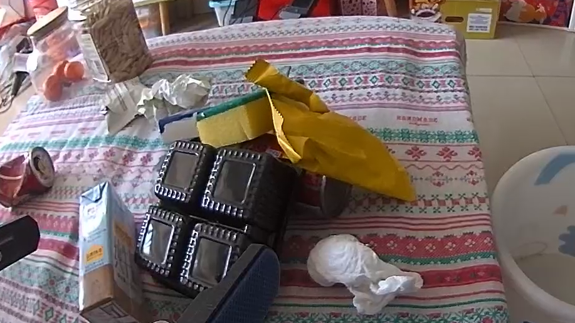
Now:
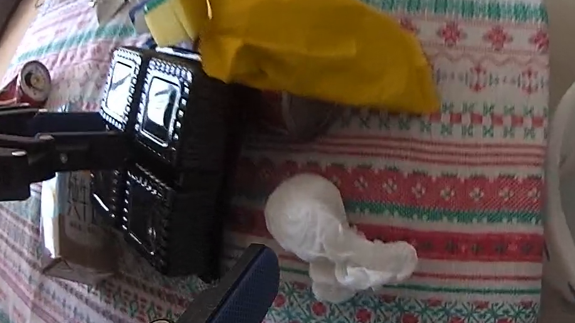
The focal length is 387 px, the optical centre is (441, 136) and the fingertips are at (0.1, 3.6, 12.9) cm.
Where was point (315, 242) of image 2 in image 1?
[357, 266]
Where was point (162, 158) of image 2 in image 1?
[236, 215]
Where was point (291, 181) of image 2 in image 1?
[328, 238]
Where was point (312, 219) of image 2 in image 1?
[354, 251]
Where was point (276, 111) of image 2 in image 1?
[315, 193]
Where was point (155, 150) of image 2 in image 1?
[229, 210]
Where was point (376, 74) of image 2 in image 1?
[377, 172]
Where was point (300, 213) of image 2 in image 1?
[344, 248]
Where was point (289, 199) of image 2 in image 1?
[333, 243]
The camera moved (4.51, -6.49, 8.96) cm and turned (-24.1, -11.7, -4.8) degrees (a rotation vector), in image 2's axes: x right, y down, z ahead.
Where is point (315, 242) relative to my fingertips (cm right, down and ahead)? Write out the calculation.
Same point in image 1: (357, 266)
Lens distortion: small
Corrected for the turn = (357, 266) rotated by (24.1, 11.7, 4.8) degrees = (437, 93)
Disparity in y = 93 - 242 = -149 px
Pixels from centre = 93 - 136 = -43 px
Depth = (focal length × move down - pixels from centre × move ahead) / disparity = (387 × (-6.49) - (-43) × 8.96) / (-149) = (-2511.63 - (-385.28)) / (-149) = -2126.35 / (-149) = 14.3 cm
Right of the camera ≈ -4.9 cm
Down from the camera ≈ 4.1 cm
From the fingertips = (right, down, depth) - fingertips = (-4.9, 4.1, 14.3) - (0.1, 3.6, 12.9) = (-5.0, 0.5, 1.4) cm
Between the fingers? no
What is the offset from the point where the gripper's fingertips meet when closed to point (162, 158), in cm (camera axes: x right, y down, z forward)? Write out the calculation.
Same point in image 1: (236, 215)
Lens distortion: too large to triangulate
Depth by eye ≈ 14.2 cm
Right of the camera ≈ -12.6 cm
Down from the camera ≈ 1.0 cm
From the fingertips = (right, down, depth) - fingertips = (-12.6, 1.0, 14.2) - (0.1, 3.6, 12.9) = (-12.7, -2.6, 1.3) cm
Between the fingers? no
